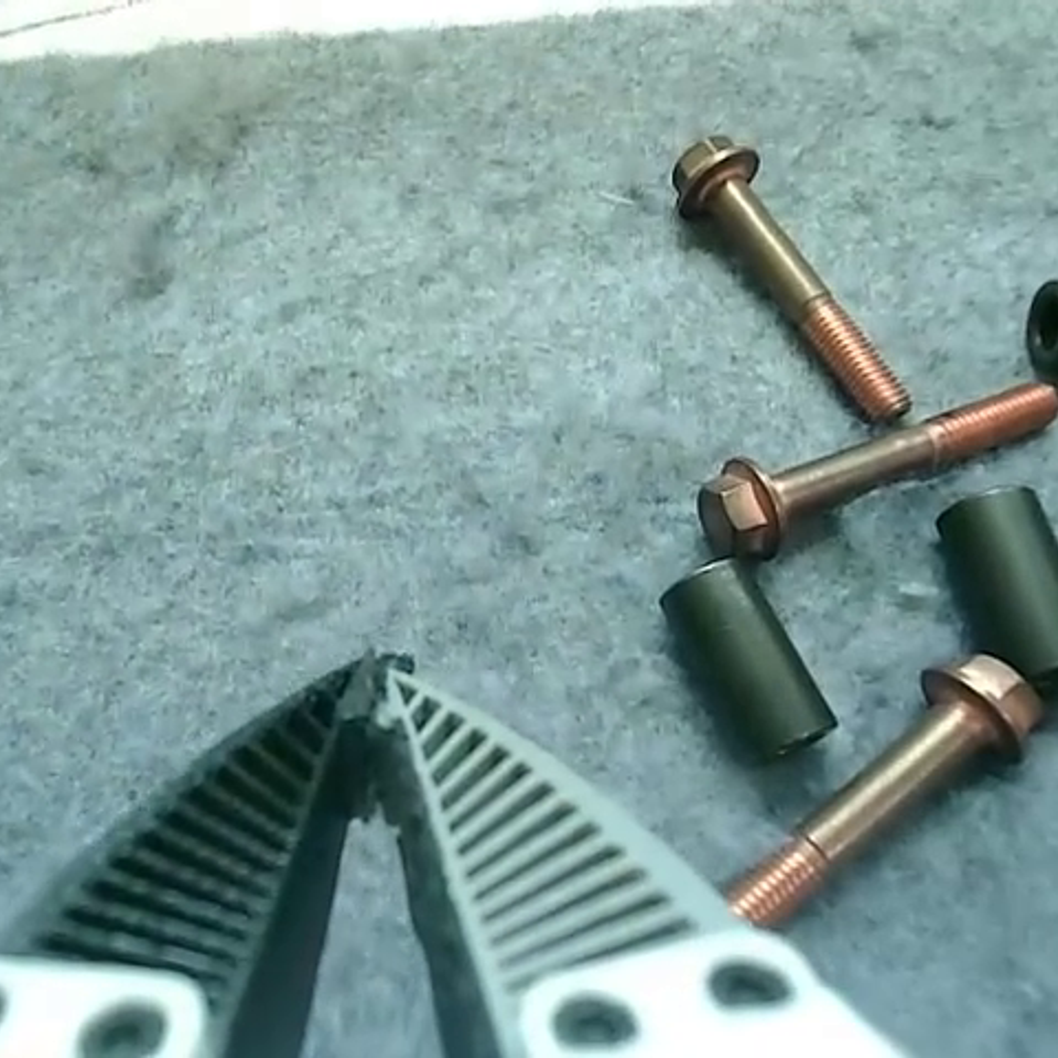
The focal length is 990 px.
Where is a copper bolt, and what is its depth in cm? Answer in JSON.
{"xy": [713, 175], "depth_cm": 22.2}
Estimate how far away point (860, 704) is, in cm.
18.3
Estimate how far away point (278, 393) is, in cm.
22.6
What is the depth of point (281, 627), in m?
0.20
